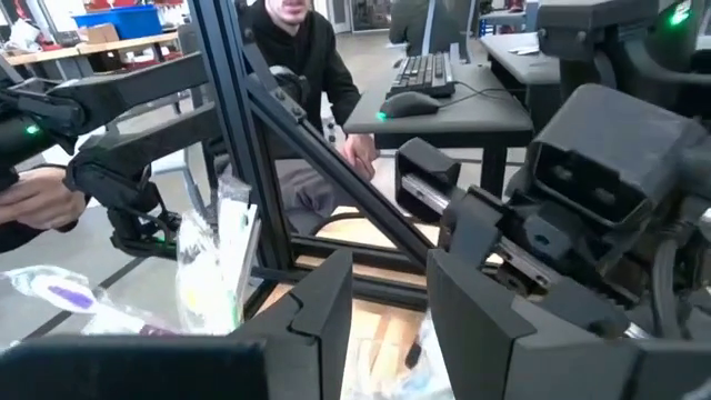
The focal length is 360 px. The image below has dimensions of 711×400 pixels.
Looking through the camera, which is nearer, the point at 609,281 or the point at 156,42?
the point at 609,281

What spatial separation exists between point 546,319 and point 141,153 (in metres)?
0.531

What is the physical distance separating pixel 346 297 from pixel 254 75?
0.903 feet

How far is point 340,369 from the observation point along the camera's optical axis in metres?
0.082

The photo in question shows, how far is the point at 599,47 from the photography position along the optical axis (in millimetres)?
179

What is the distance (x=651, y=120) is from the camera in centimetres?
13.2

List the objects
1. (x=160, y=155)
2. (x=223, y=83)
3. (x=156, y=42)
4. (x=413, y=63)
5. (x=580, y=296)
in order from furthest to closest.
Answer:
(x=156, y=42), (x=413, y=63), (x=160, y=155), (x=223, y=83), (x=580, y=296)

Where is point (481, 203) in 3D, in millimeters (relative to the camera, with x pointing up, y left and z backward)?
(-1, -66, -189)

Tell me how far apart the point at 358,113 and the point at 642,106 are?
2.190 feet

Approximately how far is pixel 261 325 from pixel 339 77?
120.8cm

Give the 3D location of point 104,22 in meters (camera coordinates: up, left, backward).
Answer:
(1.499, 2.095, -2.997)

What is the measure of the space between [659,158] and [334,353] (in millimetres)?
133

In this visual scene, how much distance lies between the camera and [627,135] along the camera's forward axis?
0.437 ft

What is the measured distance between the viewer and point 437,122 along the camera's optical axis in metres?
0.685

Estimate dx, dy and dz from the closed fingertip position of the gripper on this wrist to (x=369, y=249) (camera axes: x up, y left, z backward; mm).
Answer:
(-40, -7, -331)

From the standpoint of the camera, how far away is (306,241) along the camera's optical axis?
463 mm

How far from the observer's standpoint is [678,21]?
0.169 meters

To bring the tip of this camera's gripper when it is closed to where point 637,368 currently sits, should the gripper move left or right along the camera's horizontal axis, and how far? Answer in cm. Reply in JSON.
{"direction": "right", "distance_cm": 1.8}

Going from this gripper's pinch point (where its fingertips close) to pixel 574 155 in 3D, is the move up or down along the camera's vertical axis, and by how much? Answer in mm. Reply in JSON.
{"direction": "up", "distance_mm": 37}

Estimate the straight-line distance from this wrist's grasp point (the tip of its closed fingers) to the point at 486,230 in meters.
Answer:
0.088

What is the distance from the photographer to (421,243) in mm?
344

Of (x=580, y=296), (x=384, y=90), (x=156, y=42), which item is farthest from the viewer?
(x=156, y=42)

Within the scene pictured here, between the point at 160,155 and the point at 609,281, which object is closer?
the point at 609,281

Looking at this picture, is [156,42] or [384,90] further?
[156,42]

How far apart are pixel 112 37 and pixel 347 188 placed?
3536mm

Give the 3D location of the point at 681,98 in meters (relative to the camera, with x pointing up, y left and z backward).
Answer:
(0.050, -0.159, -0.174)

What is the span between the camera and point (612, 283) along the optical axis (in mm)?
163
